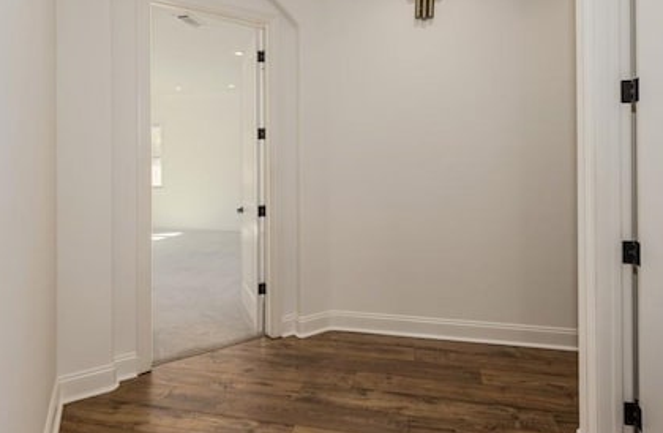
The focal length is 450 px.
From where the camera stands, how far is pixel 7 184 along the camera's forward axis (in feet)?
4.27

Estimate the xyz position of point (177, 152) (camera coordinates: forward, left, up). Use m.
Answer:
(9.58, 3.21, 1.39)

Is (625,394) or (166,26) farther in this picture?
(166,26)

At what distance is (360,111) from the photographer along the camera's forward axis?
3.36 metres

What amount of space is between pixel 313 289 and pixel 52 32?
2.29m

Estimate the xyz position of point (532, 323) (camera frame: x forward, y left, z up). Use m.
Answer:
(3.12, -1.41, -0.73)

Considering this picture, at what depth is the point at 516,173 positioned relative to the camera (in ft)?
10.00

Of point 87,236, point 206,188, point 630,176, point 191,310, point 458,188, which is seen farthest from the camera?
point 206,188

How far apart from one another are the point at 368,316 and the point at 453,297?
67 cm

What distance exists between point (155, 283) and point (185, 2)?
10.7ft

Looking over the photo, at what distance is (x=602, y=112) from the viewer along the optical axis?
1.54 meters

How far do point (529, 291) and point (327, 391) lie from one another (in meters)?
1.55

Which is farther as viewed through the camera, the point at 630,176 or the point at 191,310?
the point at 191,310

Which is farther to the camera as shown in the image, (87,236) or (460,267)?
(460,267)

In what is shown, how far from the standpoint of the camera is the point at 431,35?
123 inches

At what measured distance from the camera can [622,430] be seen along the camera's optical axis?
164cm

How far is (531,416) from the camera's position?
2.28m

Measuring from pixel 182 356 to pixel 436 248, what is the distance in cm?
189

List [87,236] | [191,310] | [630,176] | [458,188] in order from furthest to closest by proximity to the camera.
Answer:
[191,310] → [458,188] → [87,236] → [630,176]

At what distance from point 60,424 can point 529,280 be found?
2834mm

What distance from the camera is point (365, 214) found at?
11.3 feet

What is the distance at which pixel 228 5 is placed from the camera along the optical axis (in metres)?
2.97

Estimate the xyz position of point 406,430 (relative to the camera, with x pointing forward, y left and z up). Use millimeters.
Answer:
(2202, -363, -996)
